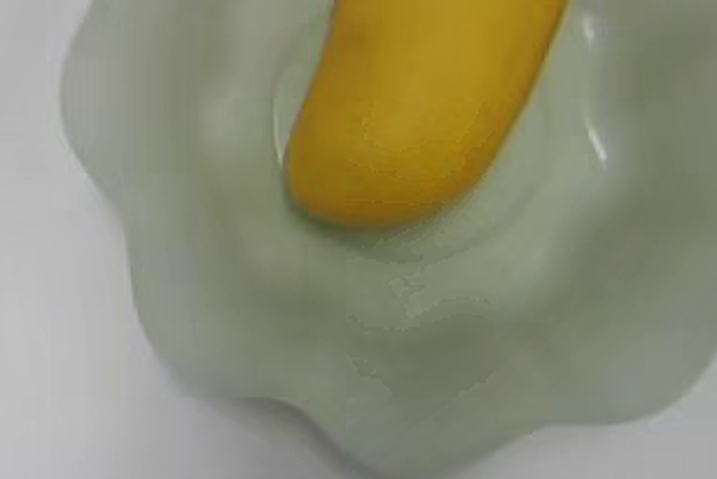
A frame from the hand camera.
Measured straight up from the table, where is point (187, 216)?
around 1.0 inches
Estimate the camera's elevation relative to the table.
around 14.3 inches
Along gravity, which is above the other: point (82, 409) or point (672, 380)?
point (672, 380)
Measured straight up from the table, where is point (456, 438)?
around 1.5 inches
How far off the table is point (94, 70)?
around 2.0 inches
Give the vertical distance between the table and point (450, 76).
around 2.0 inches
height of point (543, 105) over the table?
around 0.0 inches
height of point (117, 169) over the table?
around 1.9 inches
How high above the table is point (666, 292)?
around 1.6 inches
